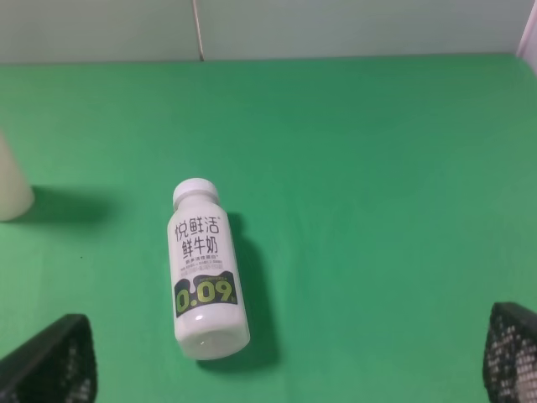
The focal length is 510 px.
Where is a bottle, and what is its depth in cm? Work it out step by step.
Location: (206, 269)
Opposite edges: (170, 274), (236, 263)
Apparent size = √((236 − 170)² + (274 − 263)²) = 67 px
Real size ≈ 5.0 cm
Distance from the camera = focal length × real size / apparent size = 510 × 5.0 / 67 = 38.1 cm
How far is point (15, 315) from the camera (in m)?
0.414
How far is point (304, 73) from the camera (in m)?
0.654
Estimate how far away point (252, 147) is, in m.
0.556
